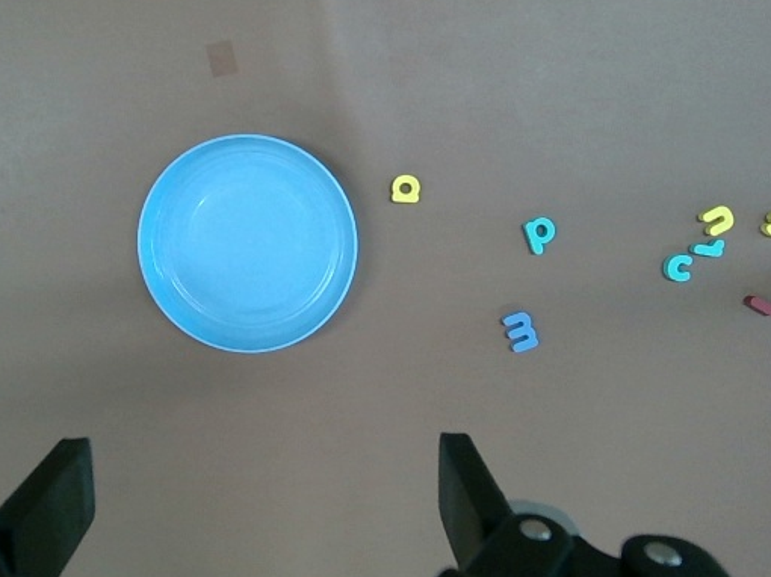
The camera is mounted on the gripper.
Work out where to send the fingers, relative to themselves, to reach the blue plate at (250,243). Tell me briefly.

Should be 42 mm left, 12 mm up and 382 mm forward.

